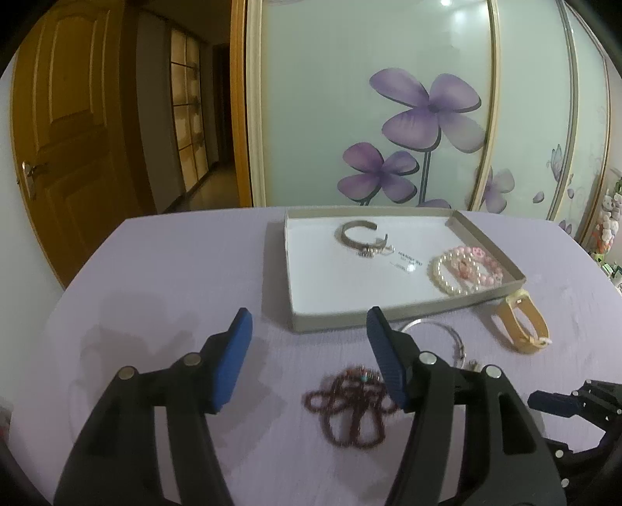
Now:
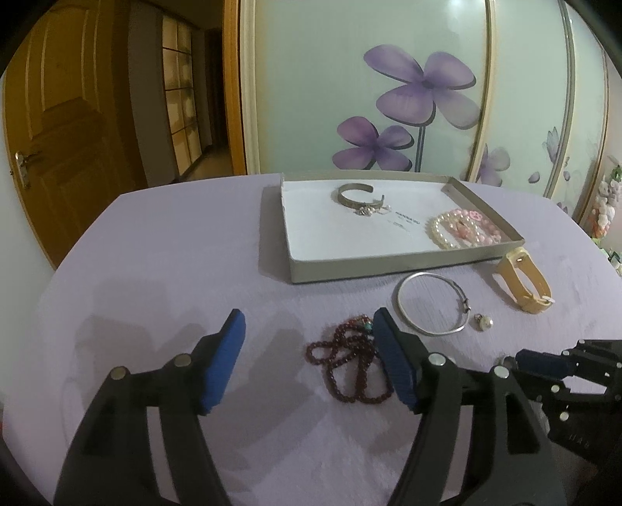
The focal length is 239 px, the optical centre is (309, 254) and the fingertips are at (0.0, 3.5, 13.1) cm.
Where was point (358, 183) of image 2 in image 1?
[362, 220]
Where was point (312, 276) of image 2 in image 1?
[313, 325]
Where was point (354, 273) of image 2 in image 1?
[355, 322]
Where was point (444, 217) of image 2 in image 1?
[447, 256]
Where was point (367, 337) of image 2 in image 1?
[362, 388]
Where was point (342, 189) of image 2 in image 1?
[346, 227]
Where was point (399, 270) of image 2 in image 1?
[398, 317]
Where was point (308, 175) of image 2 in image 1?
[313, 211]
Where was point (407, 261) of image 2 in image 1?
[407, 311]
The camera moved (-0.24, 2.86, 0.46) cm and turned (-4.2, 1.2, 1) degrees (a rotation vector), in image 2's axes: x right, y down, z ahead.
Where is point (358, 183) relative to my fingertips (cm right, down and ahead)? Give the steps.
Match in image 1: (362, 220)
Lens distortion: too large to triangulate
Depth by eye ≈ 34.2 cm
Right of the camera ≈ 7.3 cm
Down from the camera ≈ -10.6 cm
Offset = (right, down, depth) - fingertips = (7.3, -10.6, 34.2) - (0.0, 3.5, 13.1) = (7.3, -14.1, 21.1) cm
Between the fingers? no
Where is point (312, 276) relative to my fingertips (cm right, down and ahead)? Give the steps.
Match in image 1: (313, 325)
Lens distortion: too large to triangulate
Depth by eye ≈ 19.6 cm
Right of the camera = (x - centre x) × depth / focal length = (312 - 309) × 19.6 / 239 = 0.2 cm
Down from the camera = (y - centre y) × depth / focal length = (276 - 254) × 19.6 / 239 = 1.8 cm
Offset = (right, down, depth) - fingertips = (0.2, 1.8, 19.6) - (0.0, 3.5, 13.1) = (0.2, -1.7, 6.5) cm
Between the fingers? no
